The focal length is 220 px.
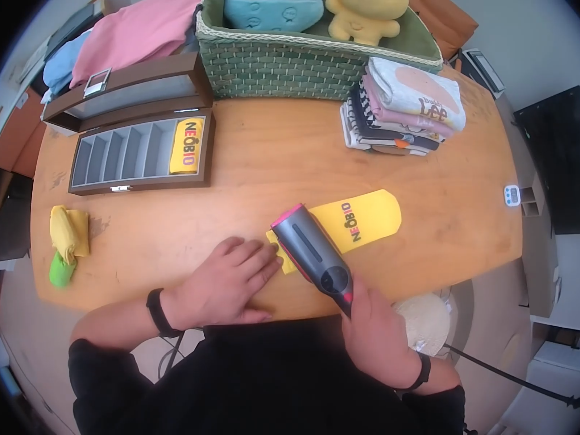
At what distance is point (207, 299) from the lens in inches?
10.40

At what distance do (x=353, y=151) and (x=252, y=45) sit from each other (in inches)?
9.87

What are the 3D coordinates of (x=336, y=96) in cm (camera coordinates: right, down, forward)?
(8.4, -22.8, 36.7)

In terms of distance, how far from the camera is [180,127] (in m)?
0.30

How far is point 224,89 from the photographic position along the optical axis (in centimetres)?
32.9

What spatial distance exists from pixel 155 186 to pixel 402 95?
382mm

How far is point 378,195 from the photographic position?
37.5 cm

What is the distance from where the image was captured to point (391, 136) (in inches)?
13.12

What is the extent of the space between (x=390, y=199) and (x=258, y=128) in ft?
0.88

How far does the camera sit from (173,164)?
11.87 inches

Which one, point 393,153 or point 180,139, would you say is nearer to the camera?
point 180,139

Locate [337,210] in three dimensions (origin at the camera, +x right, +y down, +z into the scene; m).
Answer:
(0.078, -0.012, 0.365)

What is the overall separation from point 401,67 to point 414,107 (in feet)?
0.25

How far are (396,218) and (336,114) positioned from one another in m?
0.23

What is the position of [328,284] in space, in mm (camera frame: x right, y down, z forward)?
(47, 84, 267)

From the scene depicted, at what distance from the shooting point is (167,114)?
302 mm

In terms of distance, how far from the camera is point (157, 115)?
11.67 inches

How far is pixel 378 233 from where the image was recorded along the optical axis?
0.37 meters

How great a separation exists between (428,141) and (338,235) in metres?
0.25
